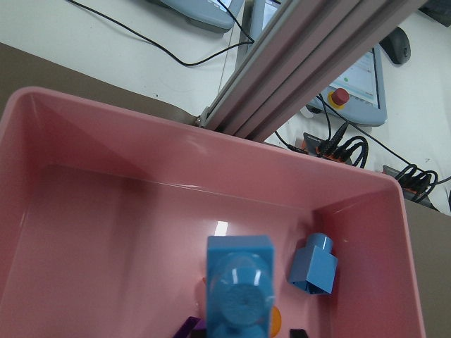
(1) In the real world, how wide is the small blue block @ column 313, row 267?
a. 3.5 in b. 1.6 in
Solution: b. 1.6 in
